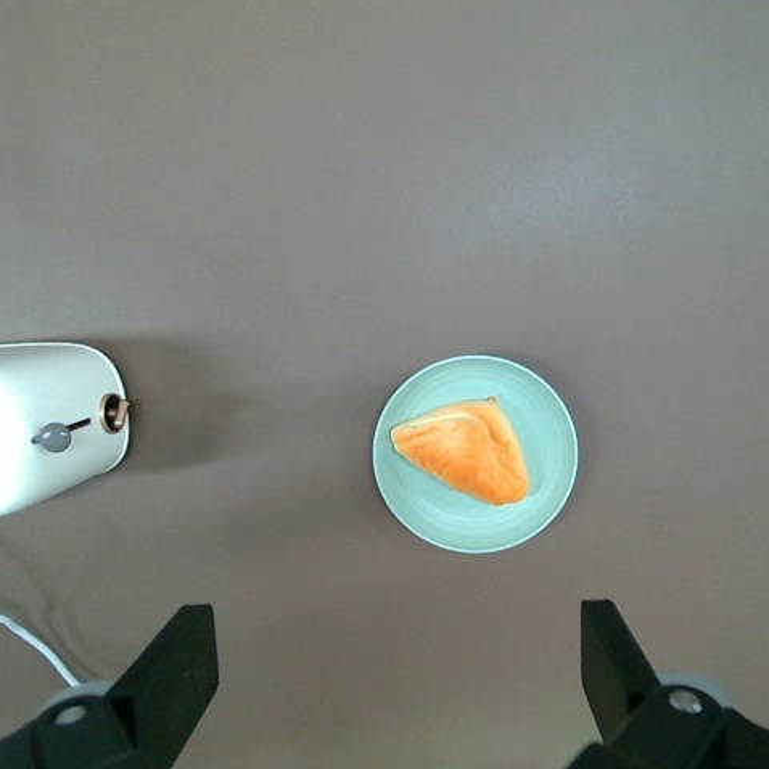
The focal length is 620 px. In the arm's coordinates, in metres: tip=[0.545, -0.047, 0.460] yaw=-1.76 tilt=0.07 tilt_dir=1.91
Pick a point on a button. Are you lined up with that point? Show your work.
Button: pixel (52, 436)
Spot straight below the gripper: (461, 363)
Error right in the image ≈ -0.321 m
Error up in the image ≈ -0.035 m
Image right, in the arm's axes = (cos(yaw), sin(yaw)) = (cos(-1.76), sin(-1.76)) = (-0.188, -0.982)
Image up, in the arm's axes = (-sin(yaw), cos(yaw)) = (0.982, -0.188)
Move = error right · image right + error up · image up = -0.321 · (-0.188, -0.982) + (-0.035) · (0.982, -0.188) = (0.026, 0.322) m
New position = tip + move = (0.545, -0.047) + (0.026, 0.322) = (0.571, 0.275) m
Length of the move = √(0.026² + 0.322²) = 0.323 m
Lined up (within 0.02 m)? 0.323 ≥ 0.02, so no
